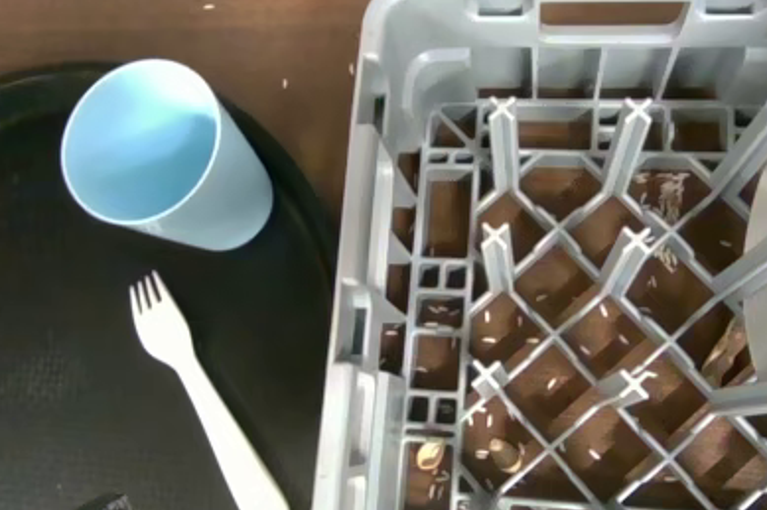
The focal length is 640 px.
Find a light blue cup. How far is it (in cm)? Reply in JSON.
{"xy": [162, 170], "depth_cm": 32.9}
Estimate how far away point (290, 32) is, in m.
0.386
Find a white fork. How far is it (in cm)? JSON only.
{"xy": [162, 329], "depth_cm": 34.2}
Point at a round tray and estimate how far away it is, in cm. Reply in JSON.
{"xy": [0, 410], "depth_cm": 35.6}
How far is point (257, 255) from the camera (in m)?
0.354
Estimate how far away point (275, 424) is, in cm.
33.2
